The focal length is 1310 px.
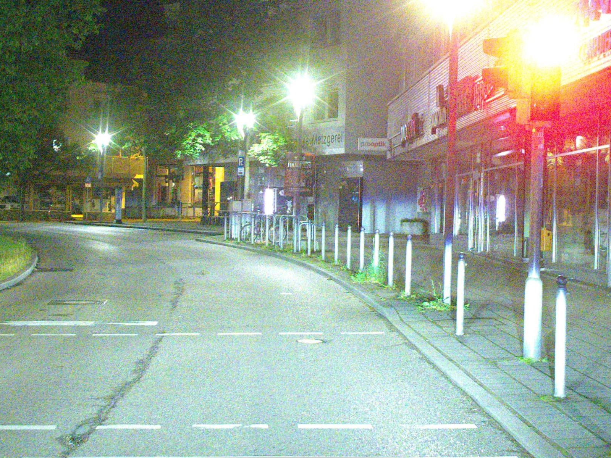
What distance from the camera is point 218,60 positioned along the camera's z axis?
53.1m

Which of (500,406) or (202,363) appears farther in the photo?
(202,363)

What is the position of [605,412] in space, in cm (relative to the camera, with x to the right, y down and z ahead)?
(212, 129, 925)

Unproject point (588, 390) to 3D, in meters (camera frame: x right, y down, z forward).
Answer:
(2.22, 1.26, 10.29)

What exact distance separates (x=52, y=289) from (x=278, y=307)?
5322 millimetres

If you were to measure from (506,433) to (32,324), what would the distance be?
8.70 meters

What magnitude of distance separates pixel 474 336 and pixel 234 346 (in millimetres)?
2633

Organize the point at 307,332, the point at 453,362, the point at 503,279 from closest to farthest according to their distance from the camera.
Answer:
1. the point at 453,362
2. the point at 307,332
3. the point at 503,279

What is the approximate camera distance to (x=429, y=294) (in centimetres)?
1980

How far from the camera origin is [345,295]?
2082cm

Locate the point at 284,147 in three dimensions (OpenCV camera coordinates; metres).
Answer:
(-0.83, -3.25, 52.26)

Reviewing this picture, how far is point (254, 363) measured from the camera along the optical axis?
12.4 m

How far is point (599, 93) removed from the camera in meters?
21.0

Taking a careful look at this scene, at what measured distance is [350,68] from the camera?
178 feet

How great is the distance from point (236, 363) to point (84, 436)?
3.97m

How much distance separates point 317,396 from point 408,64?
44.9 m

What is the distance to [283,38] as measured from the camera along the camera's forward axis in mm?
52093

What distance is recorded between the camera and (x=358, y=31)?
53.5m

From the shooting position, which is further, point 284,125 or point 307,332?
point 284,125

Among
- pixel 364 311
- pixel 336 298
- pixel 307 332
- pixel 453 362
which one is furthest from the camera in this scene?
pixel 336 298

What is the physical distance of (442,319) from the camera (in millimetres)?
16290

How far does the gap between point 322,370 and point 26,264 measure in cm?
1590

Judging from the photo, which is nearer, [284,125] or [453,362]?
[453,362]
